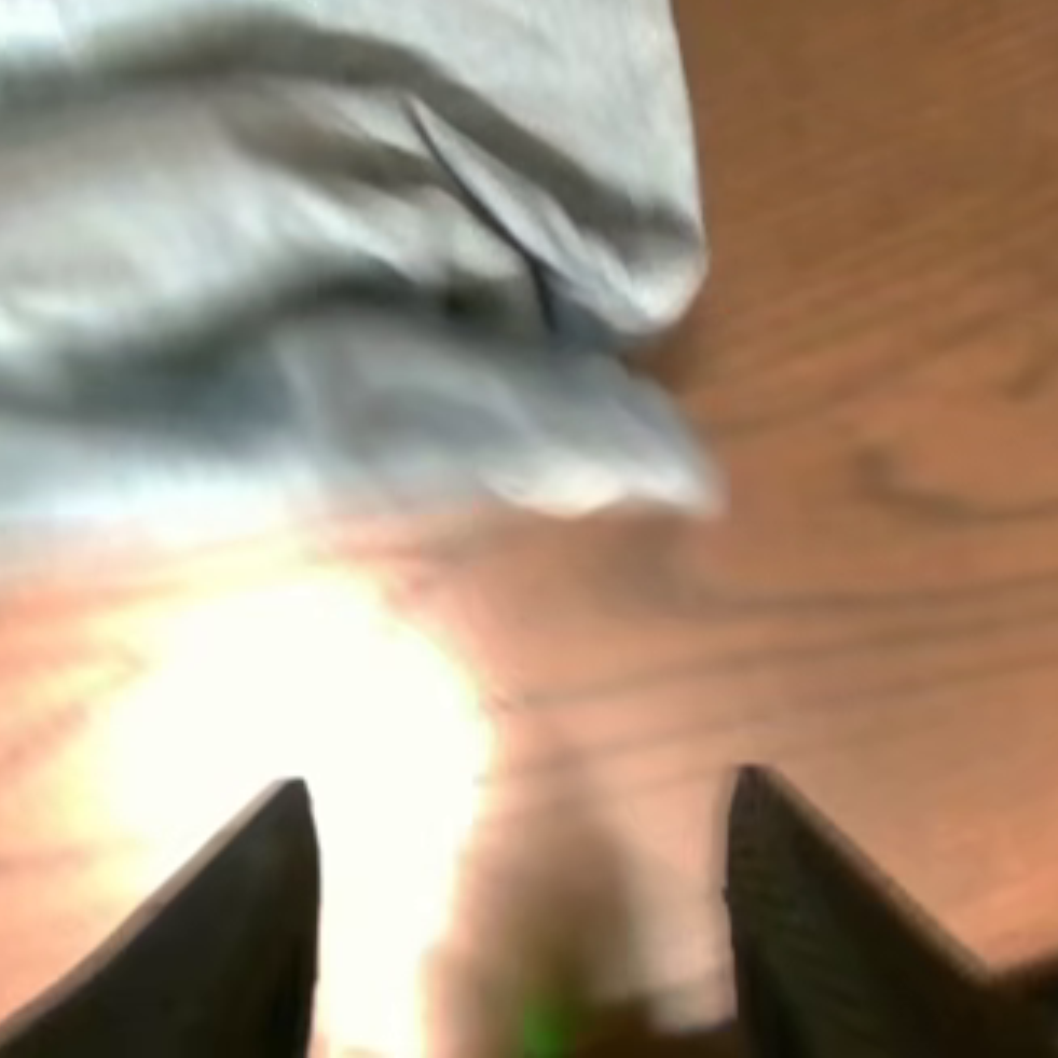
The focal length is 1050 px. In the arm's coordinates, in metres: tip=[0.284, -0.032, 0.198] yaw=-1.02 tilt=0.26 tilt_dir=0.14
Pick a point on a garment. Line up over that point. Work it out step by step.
Garment: at (160, 234)
Spot straight below the gripper: (442, 464)
Gap right in the picture ≈ -0.073 m
Gap up in the picture ≈ 0.060 m
Picture right, in the arm's axes = (cos(yaw), sin(yaw)) = (cos(-1.02), sin(-1.02)) = (0.523, -0.852)
Picture up, in the arm's axes = (-sin(yaw), cos(yaw)) = (0.852, 0.523)
Move = gap right × picture right + gap up × picture up = -0.073 × (0.523, -0.852) + 0.060 × (0.852, 0.523) = (0.013, 0.094) m
Goal = tip + move = (0.284, -0.032) + (0.013, 0.094) = (0.297, 0.062) m
Distance to move = √(0.013² + 0.094²) = 0.095 m
Lined up already (within 0.02 m)? 0.095 ≥ 0.02, so no
